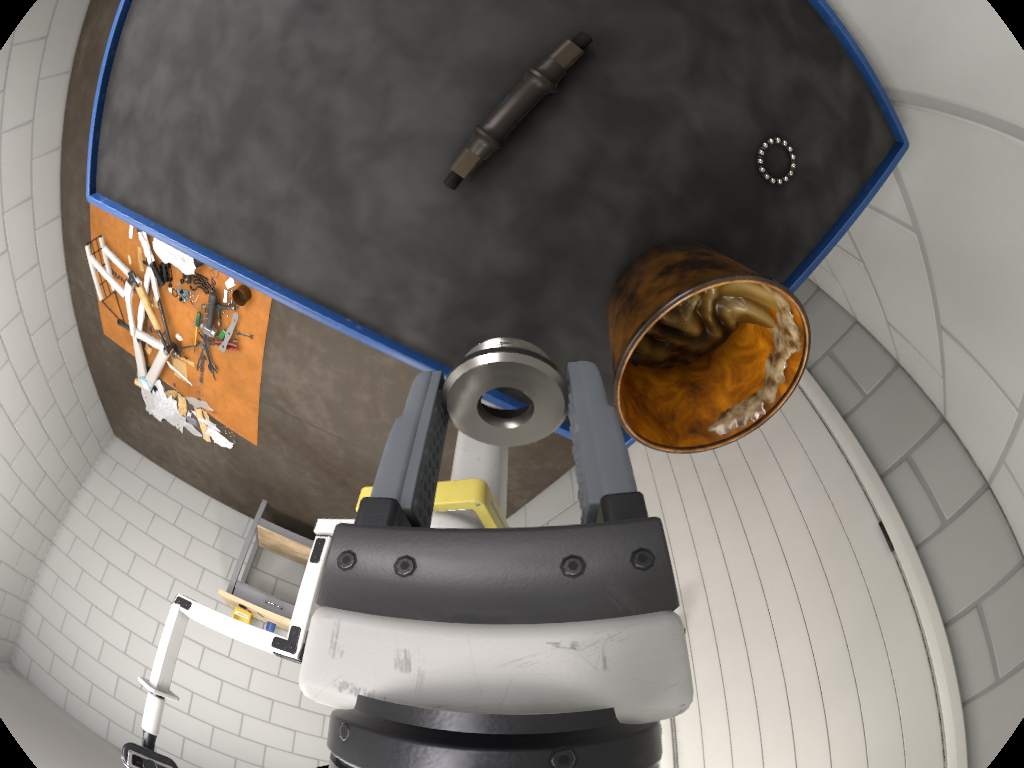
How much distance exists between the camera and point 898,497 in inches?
20.67

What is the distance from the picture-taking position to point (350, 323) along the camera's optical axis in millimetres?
290

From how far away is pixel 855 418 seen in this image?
0.729 meters

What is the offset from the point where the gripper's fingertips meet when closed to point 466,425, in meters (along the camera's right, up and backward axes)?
(-0.014, -0.014, 0.004)

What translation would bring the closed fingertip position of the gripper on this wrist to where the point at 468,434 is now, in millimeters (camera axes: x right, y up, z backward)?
(-14, -18, 1)

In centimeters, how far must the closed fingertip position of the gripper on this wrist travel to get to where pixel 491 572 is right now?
7.8

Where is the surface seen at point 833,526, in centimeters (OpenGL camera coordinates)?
(86.9, -38.5, -67.4)

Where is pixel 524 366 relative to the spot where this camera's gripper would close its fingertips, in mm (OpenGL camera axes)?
(6, 5, 21)

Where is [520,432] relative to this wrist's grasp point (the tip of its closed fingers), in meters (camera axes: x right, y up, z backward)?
(0.005, -0.017, 0.002)

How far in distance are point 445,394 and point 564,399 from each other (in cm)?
3.9

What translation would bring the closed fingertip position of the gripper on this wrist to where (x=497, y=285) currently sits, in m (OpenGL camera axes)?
(-0.009, 0.074, -0.140)

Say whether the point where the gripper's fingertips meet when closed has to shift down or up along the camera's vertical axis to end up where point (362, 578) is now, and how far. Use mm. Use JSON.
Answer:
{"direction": "down", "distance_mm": 38}

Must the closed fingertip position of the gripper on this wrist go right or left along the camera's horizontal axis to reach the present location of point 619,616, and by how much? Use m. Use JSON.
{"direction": "right", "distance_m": 0.020}

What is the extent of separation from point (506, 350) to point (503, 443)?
3.9cm

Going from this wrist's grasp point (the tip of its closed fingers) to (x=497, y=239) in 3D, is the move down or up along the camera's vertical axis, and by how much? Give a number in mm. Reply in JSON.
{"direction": "up", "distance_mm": 102}

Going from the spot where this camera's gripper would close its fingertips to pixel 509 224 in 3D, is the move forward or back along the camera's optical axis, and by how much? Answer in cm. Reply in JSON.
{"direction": "forward", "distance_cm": 10.9}

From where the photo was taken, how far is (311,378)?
1.591 metres

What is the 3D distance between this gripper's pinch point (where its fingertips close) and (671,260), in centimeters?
15.2

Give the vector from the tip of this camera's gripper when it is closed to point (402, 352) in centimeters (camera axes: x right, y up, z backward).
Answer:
(-9.1, 2.7, -17.3)

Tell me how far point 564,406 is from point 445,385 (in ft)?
0.129
